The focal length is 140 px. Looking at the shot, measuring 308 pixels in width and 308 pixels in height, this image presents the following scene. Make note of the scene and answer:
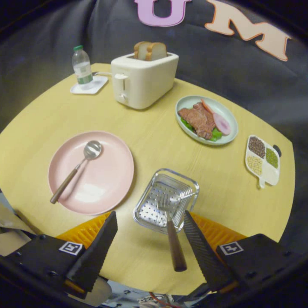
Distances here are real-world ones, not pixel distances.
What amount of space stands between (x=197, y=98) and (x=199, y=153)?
0.229 metres

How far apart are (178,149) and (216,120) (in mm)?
164

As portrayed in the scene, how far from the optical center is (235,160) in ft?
1.158

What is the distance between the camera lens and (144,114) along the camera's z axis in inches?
15.89

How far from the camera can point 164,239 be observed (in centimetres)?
24.9

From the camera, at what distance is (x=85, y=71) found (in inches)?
14.47

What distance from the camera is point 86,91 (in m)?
0.440

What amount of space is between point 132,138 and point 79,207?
0.770ft

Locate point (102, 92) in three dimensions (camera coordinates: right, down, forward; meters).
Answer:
(-0.189, -0.260, 0.445)

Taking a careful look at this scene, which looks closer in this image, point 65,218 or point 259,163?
point 65,218

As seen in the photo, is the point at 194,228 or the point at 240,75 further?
the point at 240,75

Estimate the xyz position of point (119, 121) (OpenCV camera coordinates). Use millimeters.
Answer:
(-100, -106, 386)

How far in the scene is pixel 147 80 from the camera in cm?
30.5

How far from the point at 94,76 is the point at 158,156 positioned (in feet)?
1.722

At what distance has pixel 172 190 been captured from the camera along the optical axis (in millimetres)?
284

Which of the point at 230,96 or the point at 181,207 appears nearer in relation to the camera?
the point at 181,207

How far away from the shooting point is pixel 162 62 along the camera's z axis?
11.39 inches
